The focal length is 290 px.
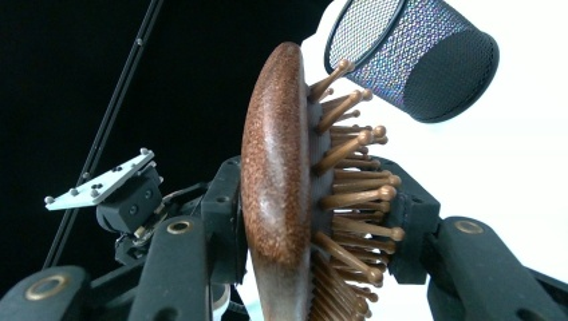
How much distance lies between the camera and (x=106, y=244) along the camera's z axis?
1228 mm

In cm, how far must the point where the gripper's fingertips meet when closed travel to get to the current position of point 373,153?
21.0

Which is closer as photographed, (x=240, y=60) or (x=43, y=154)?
(x=43, y=154)

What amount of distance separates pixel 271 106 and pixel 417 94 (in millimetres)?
188

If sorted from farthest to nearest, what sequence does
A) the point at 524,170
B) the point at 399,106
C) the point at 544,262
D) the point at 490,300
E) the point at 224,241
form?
the point at 399,106 > the point at 524,170 > the point at 544,262 > the point at 224,241 > the point at 490,300

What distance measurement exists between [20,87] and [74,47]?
229mm

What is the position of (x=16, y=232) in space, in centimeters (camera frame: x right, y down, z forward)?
(-100.1, 27.1, 108.6)

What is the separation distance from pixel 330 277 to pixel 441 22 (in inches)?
7.54

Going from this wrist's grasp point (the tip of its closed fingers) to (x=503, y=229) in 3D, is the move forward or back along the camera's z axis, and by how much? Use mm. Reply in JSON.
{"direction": "forward", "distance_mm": 61}

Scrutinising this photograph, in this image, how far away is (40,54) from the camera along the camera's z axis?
40.89 inches

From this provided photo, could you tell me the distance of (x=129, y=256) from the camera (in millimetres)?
248

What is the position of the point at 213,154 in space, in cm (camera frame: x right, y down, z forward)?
(-33.1, -2.6, 138.3)

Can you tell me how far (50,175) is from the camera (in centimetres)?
110.4

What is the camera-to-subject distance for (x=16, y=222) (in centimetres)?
108.1

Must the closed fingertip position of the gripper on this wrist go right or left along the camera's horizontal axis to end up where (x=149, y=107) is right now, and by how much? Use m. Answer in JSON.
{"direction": "left", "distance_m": 0.574}

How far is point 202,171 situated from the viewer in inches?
53.93

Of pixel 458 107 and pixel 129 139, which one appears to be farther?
pixel 129 139

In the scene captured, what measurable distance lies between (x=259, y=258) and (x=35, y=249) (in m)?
1.460

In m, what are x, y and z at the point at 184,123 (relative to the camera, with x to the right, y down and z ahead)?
(-0.444, -0.162, 1.300)

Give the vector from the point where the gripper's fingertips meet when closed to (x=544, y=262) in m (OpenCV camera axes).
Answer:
(0.128, 0.048, 0.039)

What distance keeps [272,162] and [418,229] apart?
0.043m

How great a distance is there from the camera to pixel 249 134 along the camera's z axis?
6.8 centimetres

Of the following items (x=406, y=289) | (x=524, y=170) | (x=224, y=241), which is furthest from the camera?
(x=406, y=289)

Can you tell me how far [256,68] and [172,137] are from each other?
1.702 feet

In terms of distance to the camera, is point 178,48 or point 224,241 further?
point 178,48

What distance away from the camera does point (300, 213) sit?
6.0 centimetres

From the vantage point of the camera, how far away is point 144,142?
4.040 ft
